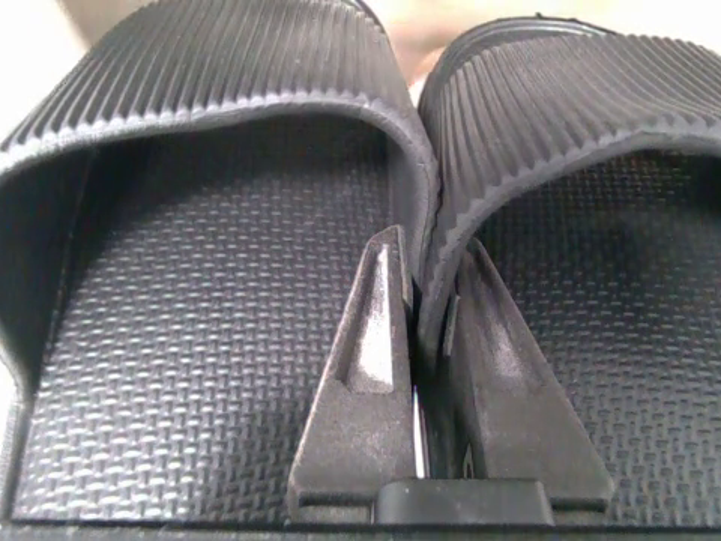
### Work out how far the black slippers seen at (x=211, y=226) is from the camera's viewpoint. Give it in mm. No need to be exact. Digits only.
228

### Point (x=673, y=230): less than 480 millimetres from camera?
yep

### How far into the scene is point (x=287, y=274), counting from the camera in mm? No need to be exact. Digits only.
218

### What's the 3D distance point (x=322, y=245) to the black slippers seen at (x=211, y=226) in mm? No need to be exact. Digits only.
52

